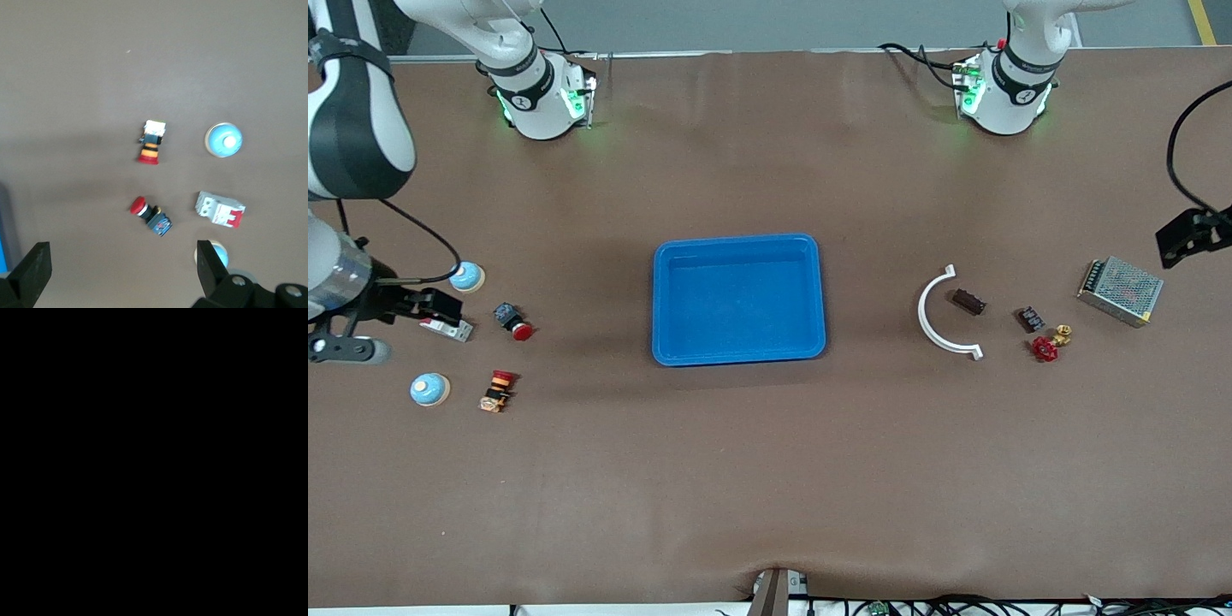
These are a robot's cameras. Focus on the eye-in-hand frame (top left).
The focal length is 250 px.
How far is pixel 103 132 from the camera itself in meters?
0.458

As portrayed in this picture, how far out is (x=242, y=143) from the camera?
486 mm

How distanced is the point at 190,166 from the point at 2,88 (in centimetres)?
37.4

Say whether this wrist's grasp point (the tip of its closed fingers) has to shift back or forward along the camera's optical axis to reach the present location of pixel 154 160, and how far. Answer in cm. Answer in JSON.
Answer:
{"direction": "forward", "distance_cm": 28.4}

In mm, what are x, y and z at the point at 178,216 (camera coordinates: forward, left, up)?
(497, -49, -125)

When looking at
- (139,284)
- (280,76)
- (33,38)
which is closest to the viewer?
(33,38)

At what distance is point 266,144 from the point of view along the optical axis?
490 millimetres

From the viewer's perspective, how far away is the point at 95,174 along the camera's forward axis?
0.469 metres

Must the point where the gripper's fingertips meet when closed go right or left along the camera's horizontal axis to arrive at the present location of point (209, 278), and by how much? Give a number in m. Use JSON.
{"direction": "right", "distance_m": 0.047}

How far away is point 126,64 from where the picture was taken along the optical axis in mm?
444

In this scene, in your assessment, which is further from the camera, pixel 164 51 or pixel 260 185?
pixel 260 185

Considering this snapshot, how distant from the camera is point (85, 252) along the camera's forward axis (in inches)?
19.34

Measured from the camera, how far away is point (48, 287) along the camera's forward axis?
1.627ft

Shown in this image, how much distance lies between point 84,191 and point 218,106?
30.0 cm

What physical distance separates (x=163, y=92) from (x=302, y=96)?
0.868ft

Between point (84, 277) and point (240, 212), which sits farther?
point (84, 277)

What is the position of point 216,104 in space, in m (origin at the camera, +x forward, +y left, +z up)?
(0.470, -0.116, 0.093)

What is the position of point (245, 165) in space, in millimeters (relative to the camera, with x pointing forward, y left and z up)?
(493, -176, -23)

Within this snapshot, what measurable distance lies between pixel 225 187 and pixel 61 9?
442 millimetres

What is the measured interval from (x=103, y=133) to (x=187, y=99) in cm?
16.8

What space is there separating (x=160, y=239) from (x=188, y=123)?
9.36 inches

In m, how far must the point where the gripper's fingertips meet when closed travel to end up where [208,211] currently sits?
0.318

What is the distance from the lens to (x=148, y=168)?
47.7cm

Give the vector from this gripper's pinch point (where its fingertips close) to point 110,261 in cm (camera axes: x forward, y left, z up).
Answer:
(33.7, 6.8, -15.9)

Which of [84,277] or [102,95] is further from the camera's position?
[84,277]

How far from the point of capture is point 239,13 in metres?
0.448

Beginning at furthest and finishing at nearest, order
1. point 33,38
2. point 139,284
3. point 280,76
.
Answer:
point 139,284 → point 280,76 → point 33,38
